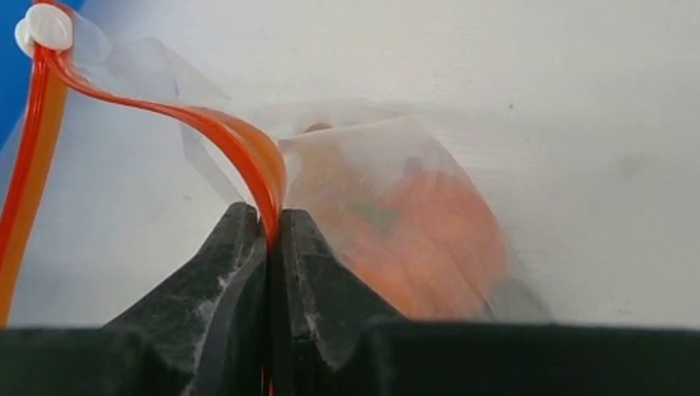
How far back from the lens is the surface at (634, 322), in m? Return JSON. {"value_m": 0.351}
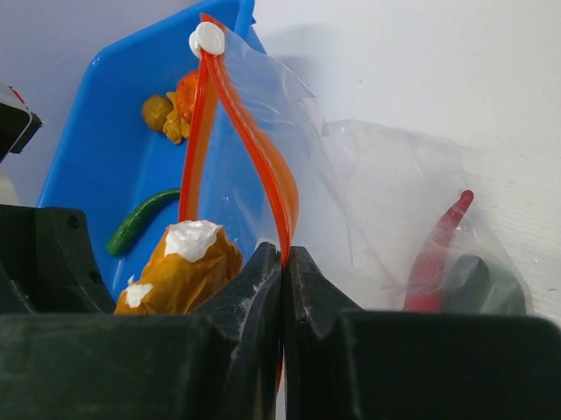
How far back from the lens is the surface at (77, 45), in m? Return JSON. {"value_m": 0.583}
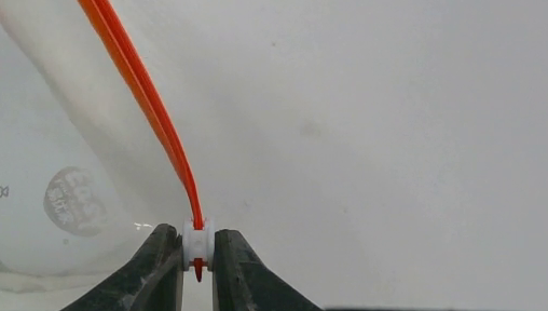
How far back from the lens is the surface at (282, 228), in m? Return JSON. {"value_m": 0.367}
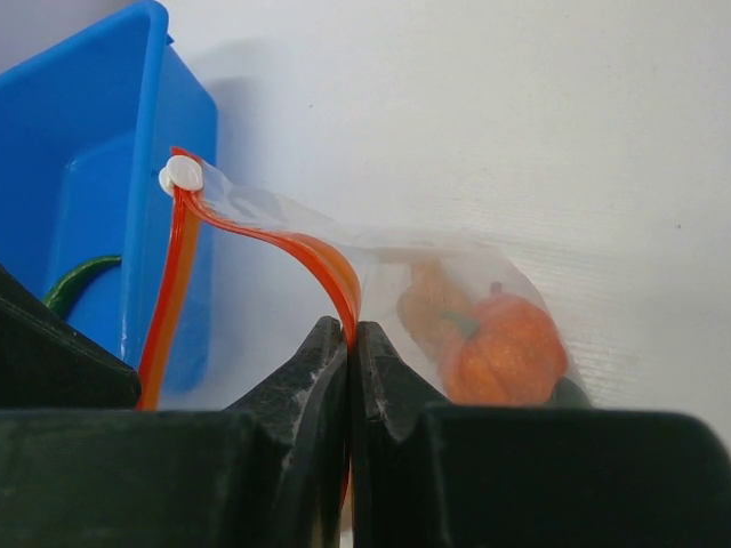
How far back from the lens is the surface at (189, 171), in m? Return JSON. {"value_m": 0.190}
